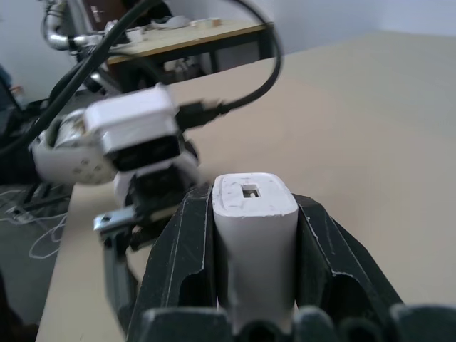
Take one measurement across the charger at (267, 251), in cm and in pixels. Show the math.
Actual size ≈ 1.8 cm
Edges: (226, 251), (294, 251)
Size in the image = 294 - 226 = 68 px
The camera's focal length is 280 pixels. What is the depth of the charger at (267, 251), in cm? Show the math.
Depth = focal length × actual size / size in the image = 280 × 1.8 / 68 = 7.4 cm
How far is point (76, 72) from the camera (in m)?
0.167
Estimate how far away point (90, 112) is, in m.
0.151
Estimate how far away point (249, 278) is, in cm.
7.2
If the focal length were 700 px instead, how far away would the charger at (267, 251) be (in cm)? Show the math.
Depth = focal length × actual size / size in the image = 700 × 1.8 / 68 = 18.5 cm
